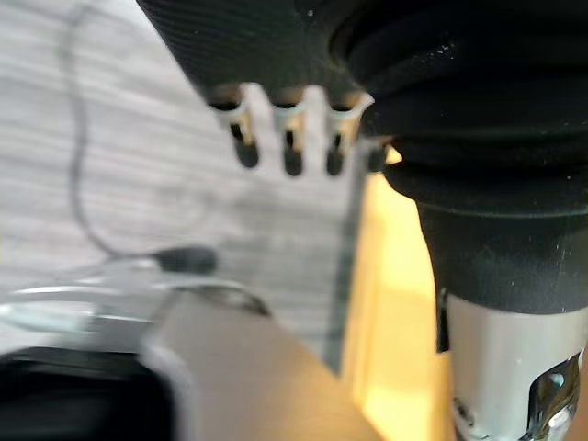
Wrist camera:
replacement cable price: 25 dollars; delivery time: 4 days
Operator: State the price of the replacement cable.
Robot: 25 dollars
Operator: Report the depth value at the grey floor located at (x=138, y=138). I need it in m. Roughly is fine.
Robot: Roughly 0.49 meters
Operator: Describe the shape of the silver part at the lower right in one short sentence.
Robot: It is roughly cylindrical.
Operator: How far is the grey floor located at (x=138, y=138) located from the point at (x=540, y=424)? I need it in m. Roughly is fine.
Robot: Roughly 0.58 meters
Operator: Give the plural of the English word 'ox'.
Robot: Oxen
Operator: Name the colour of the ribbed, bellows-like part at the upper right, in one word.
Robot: Black
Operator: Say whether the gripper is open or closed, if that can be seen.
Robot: It isn't clear from this view whether the gripper is open or closed.
